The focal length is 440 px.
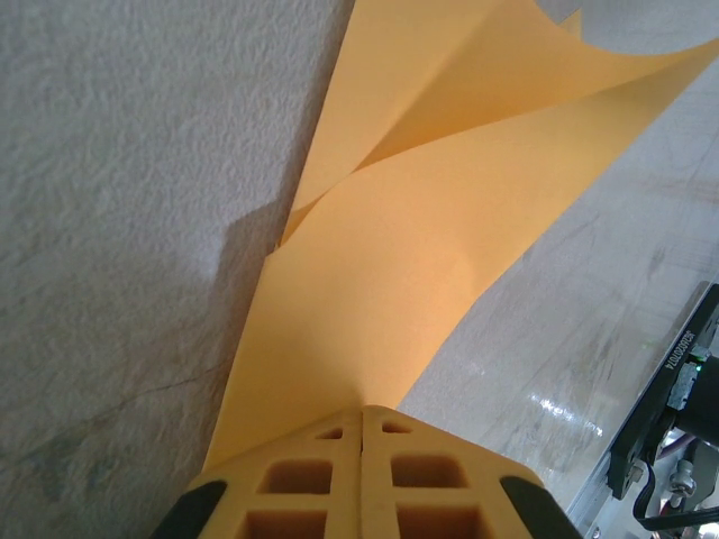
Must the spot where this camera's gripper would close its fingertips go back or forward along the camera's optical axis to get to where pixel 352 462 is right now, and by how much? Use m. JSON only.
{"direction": "back", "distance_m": 0.025}

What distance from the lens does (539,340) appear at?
15.0 centimetres

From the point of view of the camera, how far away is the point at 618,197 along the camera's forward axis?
0.16 m

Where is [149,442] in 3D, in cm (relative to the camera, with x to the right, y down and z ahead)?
(-3.0, 2.6, 6.3)

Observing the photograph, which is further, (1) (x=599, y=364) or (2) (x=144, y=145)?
(1) (x=599, y=364)

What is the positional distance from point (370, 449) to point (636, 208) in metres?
0.17

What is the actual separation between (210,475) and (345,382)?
0.03 meters

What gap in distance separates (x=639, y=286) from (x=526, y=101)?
168 millimetres

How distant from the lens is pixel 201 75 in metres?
0.05

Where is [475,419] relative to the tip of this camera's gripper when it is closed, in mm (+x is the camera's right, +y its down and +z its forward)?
(36, 13, 40)

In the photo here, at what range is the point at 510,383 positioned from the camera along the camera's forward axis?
144 mm

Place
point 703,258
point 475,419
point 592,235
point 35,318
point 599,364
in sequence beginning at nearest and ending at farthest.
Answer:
point 35,318 < point 475,419 < point 592,235 < point 599,364 < point 703,258

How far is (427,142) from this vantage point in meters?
0.08

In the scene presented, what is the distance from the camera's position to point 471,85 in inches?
3.21

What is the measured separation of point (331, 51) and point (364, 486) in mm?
63

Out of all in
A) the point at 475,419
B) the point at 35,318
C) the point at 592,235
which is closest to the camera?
the point at 35,318

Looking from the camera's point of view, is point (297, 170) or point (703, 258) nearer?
point (297, 170)

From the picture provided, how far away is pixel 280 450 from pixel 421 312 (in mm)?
39

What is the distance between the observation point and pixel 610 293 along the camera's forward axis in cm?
18.9

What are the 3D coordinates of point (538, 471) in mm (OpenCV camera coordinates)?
(83, 92, 195)

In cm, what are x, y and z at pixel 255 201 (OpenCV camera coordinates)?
(-1.4, -0.9, 6.3)

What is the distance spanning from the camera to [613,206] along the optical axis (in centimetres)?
16.0

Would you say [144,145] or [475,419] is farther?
[475,419]

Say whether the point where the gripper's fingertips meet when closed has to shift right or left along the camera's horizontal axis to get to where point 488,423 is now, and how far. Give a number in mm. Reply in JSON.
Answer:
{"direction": "right", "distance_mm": 42}

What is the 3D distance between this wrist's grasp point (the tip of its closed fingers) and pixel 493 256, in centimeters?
5.0

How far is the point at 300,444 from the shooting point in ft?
0.24
